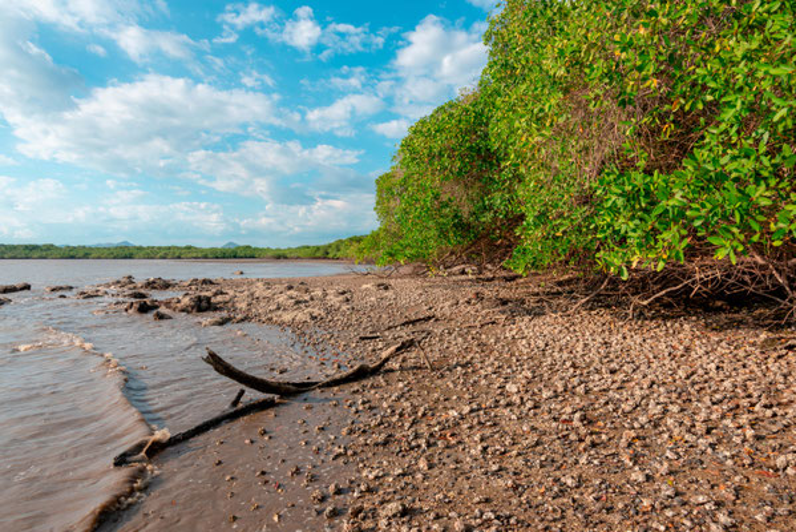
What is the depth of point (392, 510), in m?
4.387
